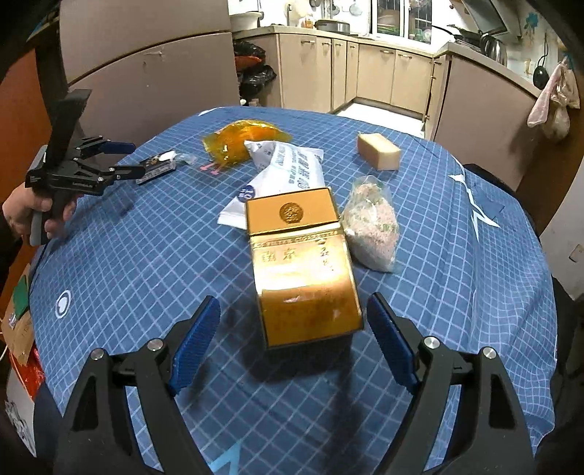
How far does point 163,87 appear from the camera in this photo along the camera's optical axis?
17.52 inches

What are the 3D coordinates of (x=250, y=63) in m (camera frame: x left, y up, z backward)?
(0.212, 0.876, -0.830)

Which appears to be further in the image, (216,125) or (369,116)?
(369,116)

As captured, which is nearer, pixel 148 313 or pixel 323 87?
pixel 148 313

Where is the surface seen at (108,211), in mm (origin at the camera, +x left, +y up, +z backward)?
(255, 41, -226)

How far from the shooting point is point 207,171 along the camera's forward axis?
10.07 inches

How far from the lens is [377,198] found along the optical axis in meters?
0.14

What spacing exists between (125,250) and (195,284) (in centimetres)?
10.2

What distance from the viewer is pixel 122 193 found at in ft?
0.81

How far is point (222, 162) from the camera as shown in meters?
0.25

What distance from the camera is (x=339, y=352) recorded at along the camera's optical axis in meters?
0.12

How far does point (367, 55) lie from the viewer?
1.62 m

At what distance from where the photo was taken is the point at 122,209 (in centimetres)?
22.4

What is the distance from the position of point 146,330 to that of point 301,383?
0.383 ft

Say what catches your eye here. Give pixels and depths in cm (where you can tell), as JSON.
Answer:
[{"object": "tissue pack", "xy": [157, 168], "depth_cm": 25.7}, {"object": "yellow wrapper", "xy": [239, 140]}, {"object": "white bag", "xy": [288, 172], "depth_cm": 16.5}, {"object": "gold box", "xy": [303, 270], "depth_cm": 11.9}, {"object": "beige sponge block", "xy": [378, 150], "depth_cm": 22.5}, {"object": "fridge", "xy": [146, 55]}]

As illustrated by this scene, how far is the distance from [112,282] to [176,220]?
91mm

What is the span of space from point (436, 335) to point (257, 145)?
226 millimetres

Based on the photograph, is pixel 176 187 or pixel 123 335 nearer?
pixel 123 335
